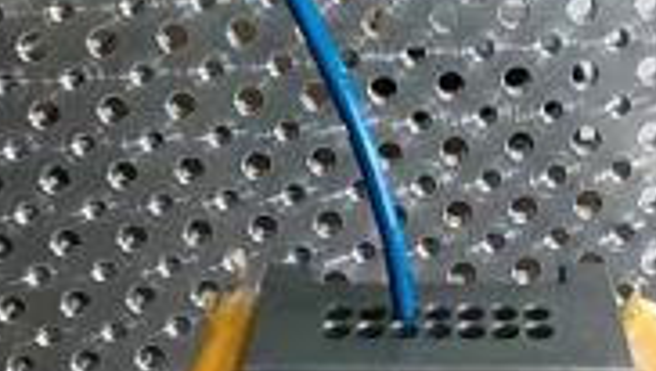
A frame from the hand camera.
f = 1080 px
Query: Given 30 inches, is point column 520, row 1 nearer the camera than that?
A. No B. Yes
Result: B
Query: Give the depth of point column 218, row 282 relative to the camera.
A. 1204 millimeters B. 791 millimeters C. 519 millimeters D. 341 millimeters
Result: D
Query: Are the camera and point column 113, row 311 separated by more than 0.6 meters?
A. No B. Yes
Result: A
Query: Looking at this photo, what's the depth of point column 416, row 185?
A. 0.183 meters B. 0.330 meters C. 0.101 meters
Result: B
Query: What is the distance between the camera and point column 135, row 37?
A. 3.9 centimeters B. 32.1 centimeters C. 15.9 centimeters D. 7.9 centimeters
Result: B
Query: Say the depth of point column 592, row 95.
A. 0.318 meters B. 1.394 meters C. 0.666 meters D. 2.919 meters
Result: A
